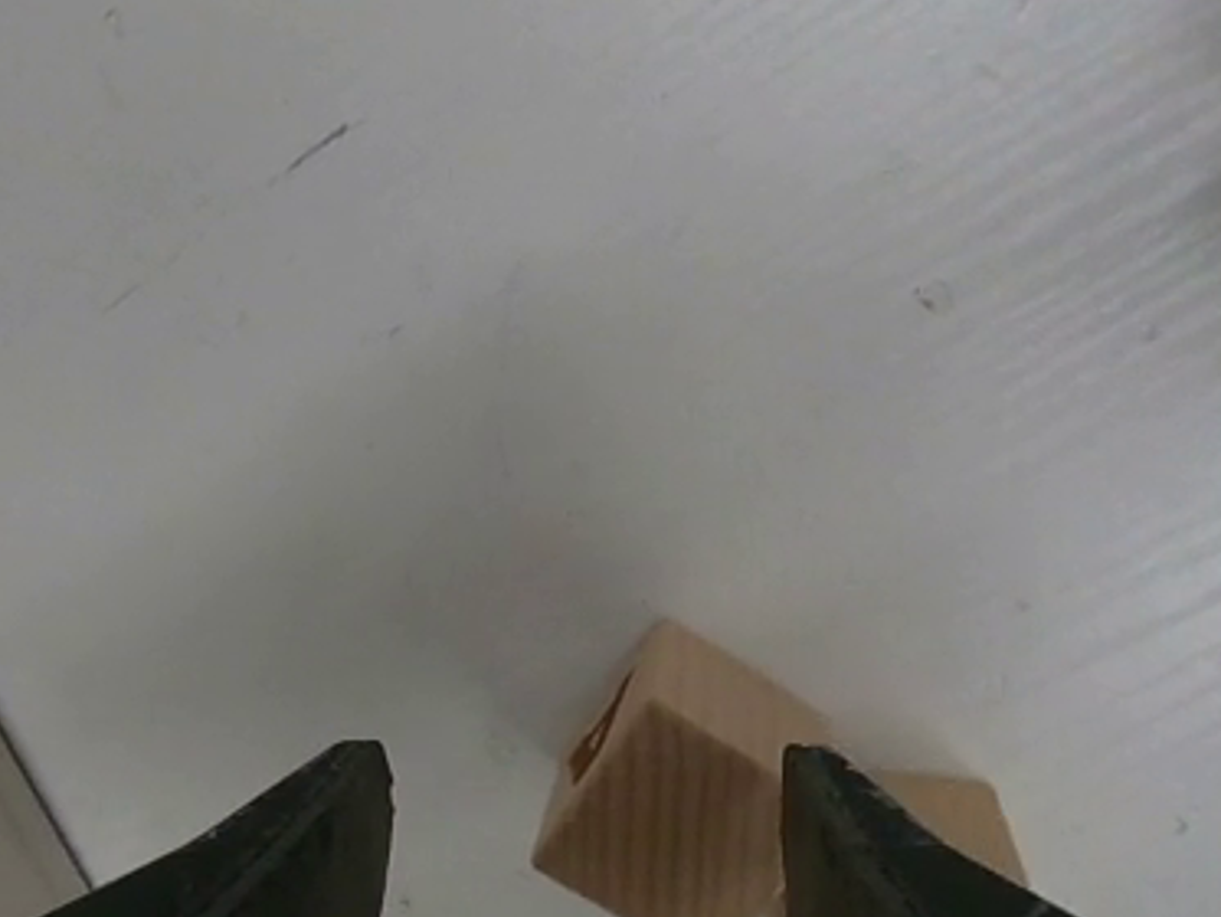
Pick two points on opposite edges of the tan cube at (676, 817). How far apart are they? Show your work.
Real size ≈ 3.9 cm
Edge pixels: (618, 916), (761, 673)
Apparent size = √((761 - 618)² + (916 - 673)²) = 282 px
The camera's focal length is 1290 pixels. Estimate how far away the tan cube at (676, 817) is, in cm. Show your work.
Distance from the camera = focal length × real size / apparent size = 1290 × 3.9 / 282 = 17.8 cm
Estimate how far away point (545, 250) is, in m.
0.167
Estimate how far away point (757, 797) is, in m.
0.161
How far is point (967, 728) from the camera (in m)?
0.186
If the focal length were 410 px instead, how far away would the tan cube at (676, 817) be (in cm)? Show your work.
Distance from the camera = focal length × real size / apparent size = 410 × 3.9 / 282 = 5.7 cm
